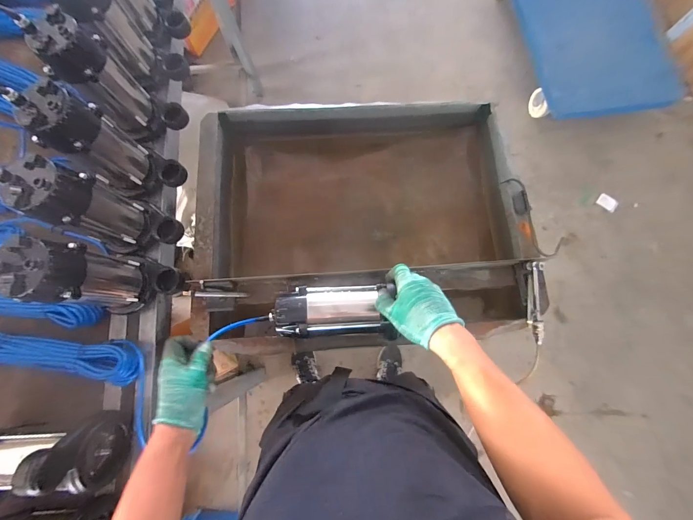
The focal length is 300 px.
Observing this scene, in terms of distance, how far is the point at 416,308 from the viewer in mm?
414

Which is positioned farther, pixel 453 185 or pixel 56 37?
pixel 453 185

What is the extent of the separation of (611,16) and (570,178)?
0.67 meters

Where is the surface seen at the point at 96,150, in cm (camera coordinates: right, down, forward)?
(-46.9, -20.5, 55.3)

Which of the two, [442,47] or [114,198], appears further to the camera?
[442,47]

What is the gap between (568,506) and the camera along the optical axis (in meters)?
0.29

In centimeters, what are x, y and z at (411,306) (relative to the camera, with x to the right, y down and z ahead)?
(9.2, 6.7, 42.1)

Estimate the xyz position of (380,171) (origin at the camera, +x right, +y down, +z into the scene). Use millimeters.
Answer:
(95, -248, 830)

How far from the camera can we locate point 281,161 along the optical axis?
80.0 cm

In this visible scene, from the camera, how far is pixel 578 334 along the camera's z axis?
4.515ft

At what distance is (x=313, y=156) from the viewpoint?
804mm

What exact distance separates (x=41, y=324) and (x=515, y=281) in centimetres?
102.2

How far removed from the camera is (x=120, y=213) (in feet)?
1.91

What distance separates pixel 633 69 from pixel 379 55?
4.036 ft

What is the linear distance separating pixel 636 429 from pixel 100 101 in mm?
2150

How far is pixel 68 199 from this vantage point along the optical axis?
0.45 metres

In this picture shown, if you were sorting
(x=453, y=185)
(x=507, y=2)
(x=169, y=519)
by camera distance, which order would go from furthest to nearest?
1. (x=507, y=2)
2. (x=453, y=185)
3. (x=169, y=519)

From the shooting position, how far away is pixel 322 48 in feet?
5.95

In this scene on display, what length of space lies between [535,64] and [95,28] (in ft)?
5.83

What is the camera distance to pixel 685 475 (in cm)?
120.6

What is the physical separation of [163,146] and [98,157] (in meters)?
0.16

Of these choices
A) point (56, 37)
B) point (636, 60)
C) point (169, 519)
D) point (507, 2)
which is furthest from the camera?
point (507, 2)

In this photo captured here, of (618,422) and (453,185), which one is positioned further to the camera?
(618,422)
